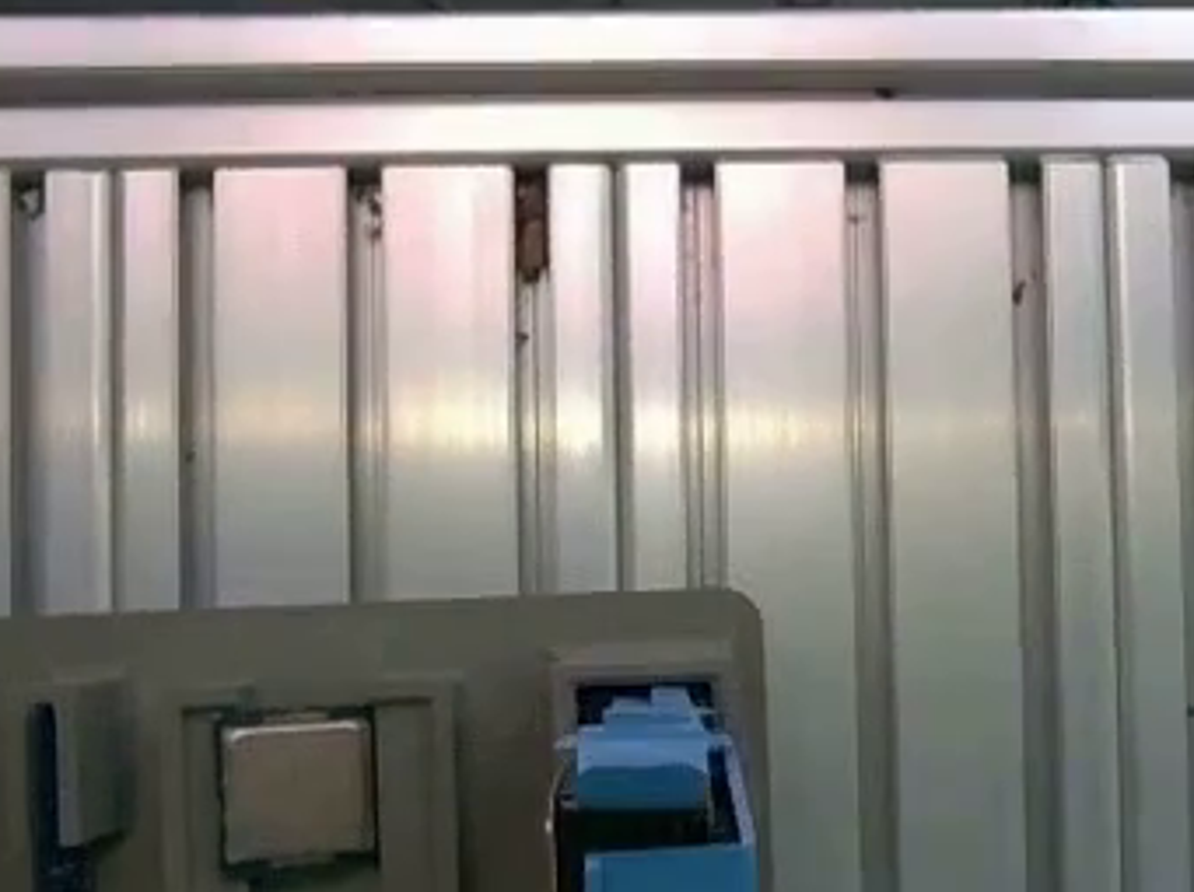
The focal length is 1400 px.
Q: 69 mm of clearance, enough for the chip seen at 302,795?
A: Yes.
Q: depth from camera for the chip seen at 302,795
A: 309 mm.
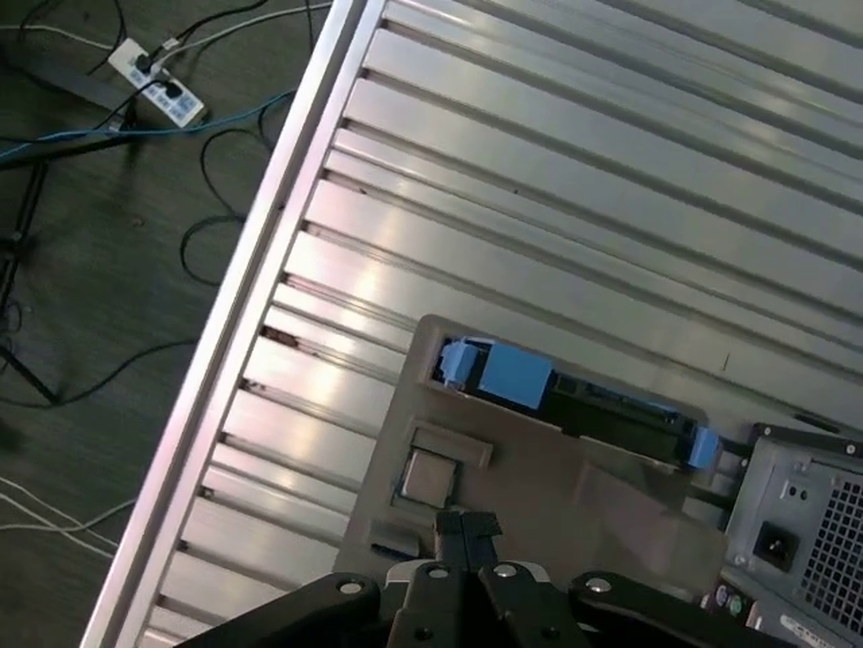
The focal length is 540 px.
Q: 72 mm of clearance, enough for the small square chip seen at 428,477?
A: Yes.
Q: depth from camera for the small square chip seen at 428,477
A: 359 mm.
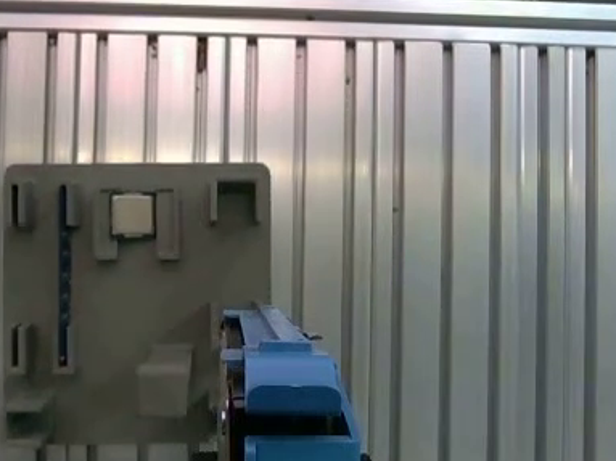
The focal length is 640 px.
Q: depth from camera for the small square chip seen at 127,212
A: 489 mm.
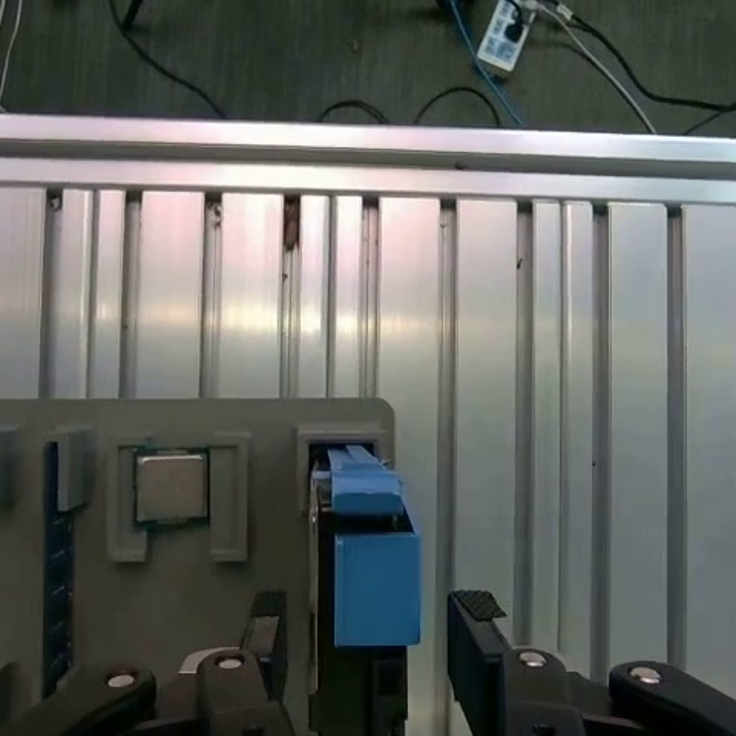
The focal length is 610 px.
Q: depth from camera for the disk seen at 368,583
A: 144 mm.
